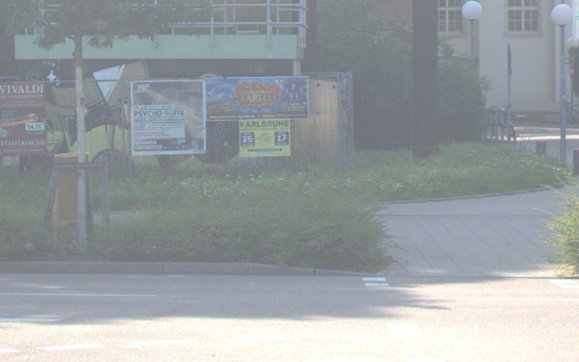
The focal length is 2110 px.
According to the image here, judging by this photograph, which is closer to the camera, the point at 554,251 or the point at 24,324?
the point at 24,324

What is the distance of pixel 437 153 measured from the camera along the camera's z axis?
41.7m

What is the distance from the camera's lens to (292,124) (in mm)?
34629

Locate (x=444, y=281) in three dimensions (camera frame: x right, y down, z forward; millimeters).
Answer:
(1653, 1058, 22531)

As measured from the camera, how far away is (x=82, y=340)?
1596 cm

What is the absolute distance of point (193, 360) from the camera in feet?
47.6

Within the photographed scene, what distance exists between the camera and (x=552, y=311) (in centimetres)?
1861

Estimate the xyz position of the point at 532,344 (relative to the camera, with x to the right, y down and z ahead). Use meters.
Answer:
(1.79, 1.20, 15.53)

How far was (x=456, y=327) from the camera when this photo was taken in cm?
1688

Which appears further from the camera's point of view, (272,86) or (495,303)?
(272,86)

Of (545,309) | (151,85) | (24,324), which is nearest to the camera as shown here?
(24,324)

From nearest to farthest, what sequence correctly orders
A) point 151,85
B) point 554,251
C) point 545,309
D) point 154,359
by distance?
1. point 154,359
2. point 545,309
3. point 554,251
4. point 151,85

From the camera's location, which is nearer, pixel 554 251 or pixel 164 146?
pixel 554 251

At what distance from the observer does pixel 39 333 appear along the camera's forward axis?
16.6m

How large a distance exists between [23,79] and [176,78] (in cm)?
956

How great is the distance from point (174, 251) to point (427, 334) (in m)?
8.89

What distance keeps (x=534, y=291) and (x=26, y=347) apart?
7244 mm

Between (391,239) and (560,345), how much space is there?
29.2 ft

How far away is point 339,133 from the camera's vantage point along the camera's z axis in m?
35.9

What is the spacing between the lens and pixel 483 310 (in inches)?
737

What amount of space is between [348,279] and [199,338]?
6786 millimetres

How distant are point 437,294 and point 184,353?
240 inches

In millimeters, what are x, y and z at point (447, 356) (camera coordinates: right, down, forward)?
(1093, 1206, 14650)
